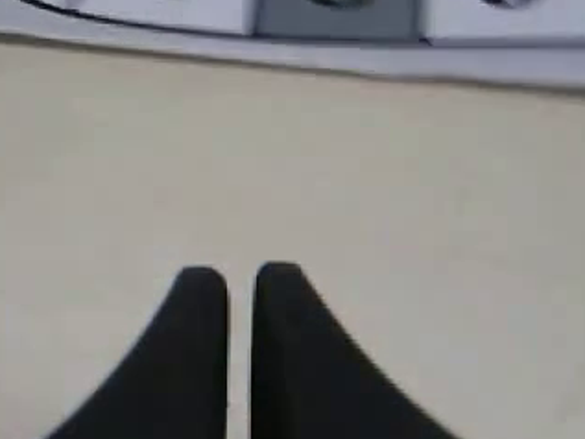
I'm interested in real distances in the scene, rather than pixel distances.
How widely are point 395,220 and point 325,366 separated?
140 millimetres

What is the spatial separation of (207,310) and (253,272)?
0.408 feet

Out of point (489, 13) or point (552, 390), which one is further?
point (489, 13)

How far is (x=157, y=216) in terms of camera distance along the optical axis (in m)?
0.233

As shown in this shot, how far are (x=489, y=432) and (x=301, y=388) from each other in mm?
135

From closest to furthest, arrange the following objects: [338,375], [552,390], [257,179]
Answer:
[338,375], [552,390], [257,179]

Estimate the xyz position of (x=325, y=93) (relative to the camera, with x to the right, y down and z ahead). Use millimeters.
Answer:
(9, -34, 242)

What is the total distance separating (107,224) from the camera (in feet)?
0.765

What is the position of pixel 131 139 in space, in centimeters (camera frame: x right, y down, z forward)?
(-4.3, -2.1, 24.1)

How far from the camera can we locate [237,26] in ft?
0.820

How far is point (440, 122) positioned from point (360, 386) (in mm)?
158

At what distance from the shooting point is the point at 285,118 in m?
0.240

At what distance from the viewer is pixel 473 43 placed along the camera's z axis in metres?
0.242

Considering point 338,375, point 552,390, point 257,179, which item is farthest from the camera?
point 257,179

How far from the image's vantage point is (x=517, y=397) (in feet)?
0.699

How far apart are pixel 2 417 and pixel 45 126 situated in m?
0.077

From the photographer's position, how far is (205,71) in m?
0.247

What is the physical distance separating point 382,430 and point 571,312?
150 millimetres

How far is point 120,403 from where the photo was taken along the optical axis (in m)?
0.082

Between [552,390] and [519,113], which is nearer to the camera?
[552,390]

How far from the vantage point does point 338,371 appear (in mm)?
90

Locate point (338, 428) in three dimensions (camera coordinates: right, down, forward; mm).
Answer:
(4, 17, 79)

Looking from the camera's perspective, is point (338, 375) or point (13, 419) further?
point (13, 419)
